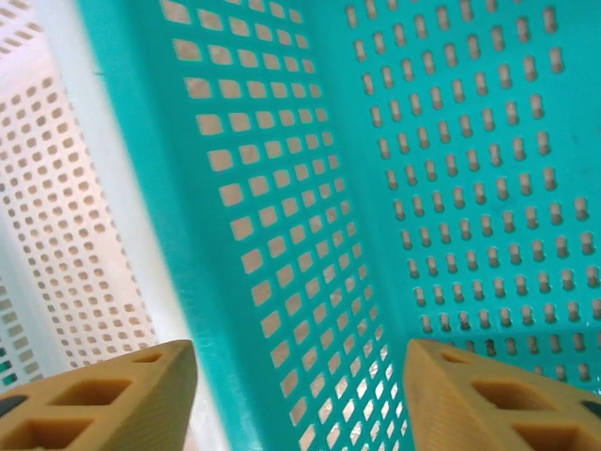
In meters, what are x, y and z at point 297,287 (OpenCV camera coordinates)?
(0.000, 0.022, 0.128)

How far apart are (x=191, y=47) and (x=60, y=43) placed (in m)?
0.033

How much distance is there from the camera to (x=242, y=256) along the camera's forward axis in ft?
0.355

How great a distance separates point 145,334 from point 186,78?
20.3 centimetres

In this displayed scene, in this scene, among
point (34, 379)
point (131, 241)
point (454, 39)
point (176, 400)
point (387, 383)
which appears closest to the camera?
point (176, 400)

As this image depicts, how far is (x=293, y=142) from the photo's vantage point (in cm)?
14.0

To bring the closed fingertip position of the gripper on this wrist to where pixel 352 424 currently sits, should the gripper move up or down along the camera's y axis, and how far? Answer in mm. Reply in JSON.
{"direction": "down", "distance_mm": 45}

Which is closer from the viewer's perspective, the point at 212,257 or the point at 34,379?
the point at 212,257

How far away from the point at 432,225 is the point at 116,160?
0.136 m

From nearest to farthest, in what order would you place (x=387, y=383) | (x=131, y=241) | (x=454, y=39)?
1. (x=131, y=241)
2. (x=454, y=39)
3. (x=387, y=383)

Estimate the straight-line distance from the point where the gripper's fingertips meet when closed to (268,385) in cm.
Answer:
2.3

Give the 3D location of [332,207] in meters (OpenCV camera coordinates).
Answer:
(0.015, -0.007, 0.157)

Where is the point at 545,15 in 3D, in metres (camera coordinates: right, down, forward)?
(0.095, -0.080, 0.141)

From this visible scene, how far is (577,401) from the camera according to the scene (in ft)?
0.208

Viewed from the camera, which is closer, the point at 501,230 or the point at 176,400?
the point at 176,400

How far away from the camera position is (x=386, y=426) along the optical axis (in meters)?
0.168

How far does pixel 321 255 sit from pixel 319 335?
0.099 feet

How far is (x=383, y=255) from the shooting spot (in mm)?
183

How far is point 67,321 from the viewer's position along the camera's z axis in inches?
10.84

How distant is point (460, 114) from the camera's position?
0.521 feet

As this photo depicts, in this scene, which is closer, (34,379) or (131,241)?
(131,241)

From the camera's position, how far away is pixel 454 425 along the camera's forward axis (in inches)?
2.63

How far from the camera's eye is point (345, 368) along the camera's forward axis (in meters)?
0.146

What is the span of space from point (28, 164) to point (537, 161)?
11.78 inches

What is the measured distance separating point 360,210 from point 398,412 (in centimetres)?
10.1

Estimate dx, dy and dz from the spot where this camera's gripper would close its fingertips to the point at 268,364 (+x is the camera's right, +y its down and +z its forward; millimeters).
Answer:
(-10, 8, 16)

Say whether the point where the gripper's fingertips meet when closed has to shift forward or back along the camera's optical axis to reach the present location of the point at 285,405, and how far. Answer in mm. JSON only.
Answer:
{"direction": "forward", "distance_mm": 20}
